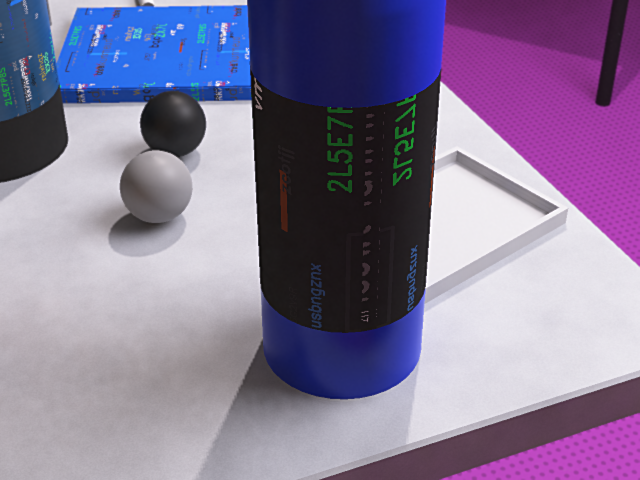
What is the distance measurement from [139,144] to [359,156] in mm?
287

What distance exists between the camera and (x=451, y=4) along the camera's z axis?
2341 mm

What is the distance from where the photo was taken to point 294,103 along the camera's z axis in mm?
398

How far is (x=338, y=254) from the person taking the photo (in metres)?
0.433

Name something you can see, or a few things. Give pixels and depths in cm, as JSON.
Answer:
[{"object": "ball", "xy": [173, 123], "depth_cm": 62.2}]

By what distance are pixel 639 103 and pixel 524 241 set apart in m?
1.512

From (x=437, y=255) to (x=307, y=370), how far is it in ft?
0.397

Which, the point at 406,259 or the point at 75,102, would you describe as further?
the point at 75,102

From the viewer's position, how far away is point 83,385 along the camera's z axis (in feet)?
1.607

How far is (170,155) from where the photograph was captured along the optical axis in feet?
1.903

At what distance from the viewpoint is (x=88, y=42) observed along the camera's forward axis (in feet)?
2.469

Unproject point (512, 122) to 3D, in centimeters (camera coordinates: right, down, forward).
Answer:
(34.8, -21.2, 192.6)

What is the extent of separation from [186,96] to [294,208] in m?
0.229

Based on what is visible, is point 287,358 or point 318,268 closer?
point 318,268

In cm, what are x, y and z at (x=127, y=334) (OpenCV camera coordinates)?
(-9.4, 4.6, 51.8)

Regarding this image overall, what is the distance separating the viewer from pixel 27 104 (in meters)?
0.611

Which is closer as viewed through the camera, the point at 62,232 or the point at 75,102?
the point at 62,232

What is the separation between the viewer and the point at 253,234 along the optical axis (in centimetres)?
58.4
